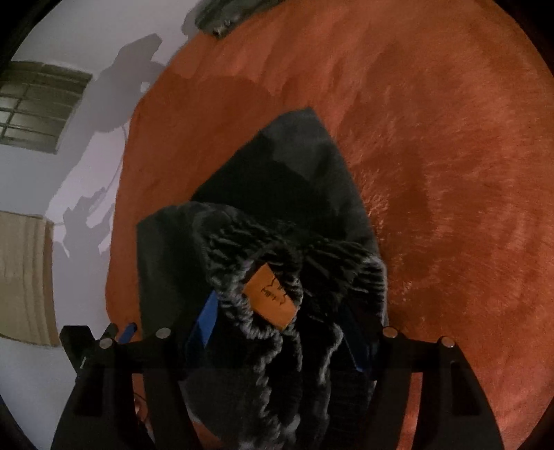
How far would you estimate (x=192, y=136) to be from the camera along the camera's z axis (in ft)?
0.98

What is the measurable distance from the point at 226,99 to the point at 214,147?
8.2 centimetres

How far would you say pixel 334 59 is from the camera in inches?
6.01

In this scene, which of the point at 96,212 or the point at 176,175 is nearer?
the point at 176,175

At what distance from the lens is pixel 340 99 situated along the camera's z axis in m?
0.15

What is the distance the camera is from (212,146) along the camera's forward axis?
0.25 m

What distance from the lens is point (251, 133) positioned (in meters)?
0.21

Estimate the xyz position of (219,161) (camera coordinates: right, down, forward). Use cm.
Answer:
(-6.9, -8.5, 23.5)

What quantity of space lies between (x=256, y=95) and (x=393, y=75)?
0.15 meters

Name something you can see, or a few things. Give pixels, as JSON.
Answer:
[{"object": "tan label", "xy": [270, 297]}]

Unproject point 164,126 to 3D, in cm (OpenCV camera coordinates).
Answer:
(-28.1, -26.6, 42.9)

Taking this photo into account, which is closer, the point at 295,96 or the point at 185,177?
the point at 295,96

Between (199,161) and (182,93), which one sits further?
(182,93)

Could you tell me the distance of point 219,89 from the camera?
276 millimetres

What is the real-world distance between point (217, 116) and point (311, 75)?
0.15 m

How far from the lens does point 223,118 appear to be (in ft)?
0.81

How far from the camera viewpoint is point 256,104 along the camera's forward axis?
0.21 meters

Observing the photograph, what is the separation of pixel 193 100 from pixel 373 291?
0.44m
